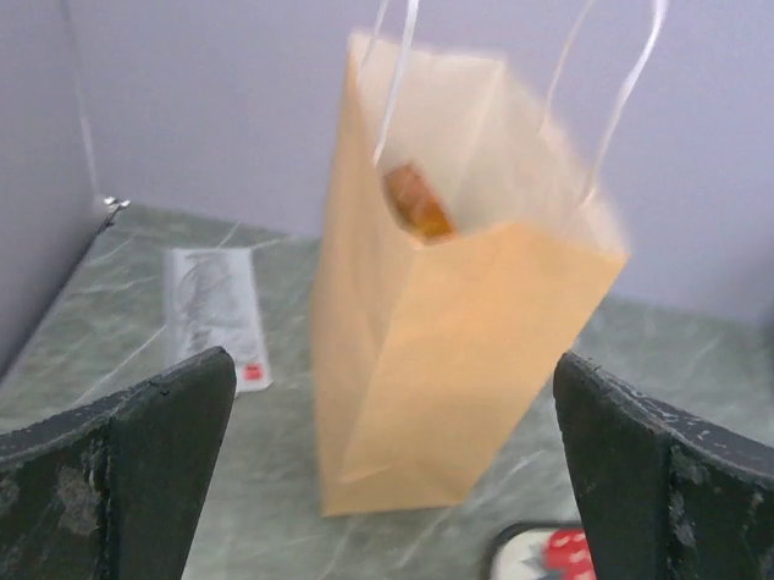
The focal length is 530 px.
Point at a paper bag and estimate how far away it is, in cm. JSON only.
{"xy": [447, 318], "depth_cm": 25.6}
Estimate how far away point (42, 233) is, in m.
0.461
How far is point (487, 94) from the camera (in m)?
0.376
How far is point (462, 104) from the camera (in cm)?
37.8
